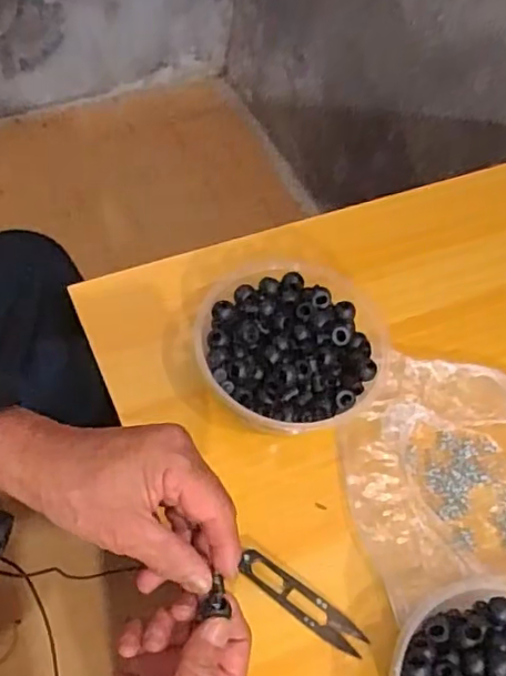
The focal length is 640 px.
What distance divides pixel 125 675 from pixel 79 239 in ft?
3.373

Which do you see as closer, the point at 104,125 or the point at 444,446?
the point at 444,446

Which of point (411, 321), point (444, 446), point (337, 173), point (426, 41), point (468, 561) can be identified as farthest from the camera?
point (337, 173)

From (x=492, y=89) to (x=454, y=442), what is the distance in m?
0.561

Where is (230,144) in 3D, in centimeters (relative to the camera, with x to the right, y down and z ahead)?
(-5.3, -40.2, 143.8)

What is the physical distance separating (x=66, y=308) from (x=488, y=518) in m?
0.436

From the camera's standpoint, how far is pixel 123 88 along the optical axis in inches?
56.51

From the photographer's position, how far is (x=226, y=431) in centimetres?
49.2

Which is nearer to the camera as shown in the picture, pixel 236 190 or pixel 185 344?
pixel 185 344

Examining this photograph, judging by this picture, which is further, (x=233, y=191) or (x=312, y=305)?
(x=233, y=191)

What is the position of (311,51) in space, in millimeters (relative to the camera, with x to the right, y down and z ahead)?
(95, -479, 1184)

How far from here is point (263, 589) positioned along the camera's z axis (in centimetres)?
42.4

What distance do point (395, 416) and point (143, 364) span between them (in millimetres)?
207

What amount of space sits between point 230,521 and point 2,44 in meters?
1.193

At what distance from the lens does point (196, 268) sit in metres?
0.576

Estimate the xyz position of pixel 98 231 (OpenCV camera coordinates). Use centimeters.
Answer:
(-30.5, -20.2, 127.4)

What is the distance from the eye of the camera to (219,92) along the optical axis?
1501 mm

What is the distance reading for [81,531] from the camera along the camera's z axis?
332 mm

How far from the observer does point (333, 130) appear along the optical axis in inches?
44.82

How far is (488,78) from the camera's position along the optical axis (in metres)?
0.888

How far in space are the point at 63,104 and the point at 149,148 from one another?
19.4cm

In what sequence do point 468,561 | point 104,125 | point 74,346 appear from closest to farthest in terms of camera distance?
point 468,561 < point 74,346 < point 104,125

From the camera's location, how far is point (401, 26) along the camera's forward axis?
39.17 inches
